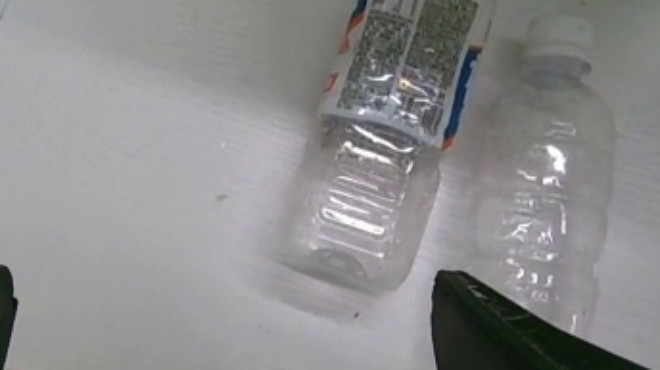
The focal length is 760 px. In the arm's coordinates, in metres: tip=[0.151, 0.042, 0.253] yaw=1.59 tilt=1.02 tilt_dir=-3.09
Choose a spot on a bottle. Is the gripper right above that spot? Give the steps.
Bottle: pixel (419, 25)
Spot straight below the gripper: (266, 295)
Offset right in the image ≈ 0.071 m
Offset up in the image ≈ 0.120 m
Image right, in the arm's axes = (cos(yaw), sin(yaw)) = (cos(1.59), sin(1.59)) = (-0.019, 1.000)
Image up, in the arm's axes = (-sin(yaw), cos(yaw)) = (-1.000, -0.019)
Move = offset right * image right + offset up * image up = 0.071 * (-0.019, 1.000) + 0.120 * (-1.000, -0.019) = (-0.121, 0.069) m
Target = tip + move = (0.151, 0.042) + (-0.121, 0.069) = (0.030, 0.111) m
Length of the move = sqrt((-0.121)^2 + 0.069^2) = 0.139 m
Lined up (within 0.02 m)? 0.139 >= 0.02, so no
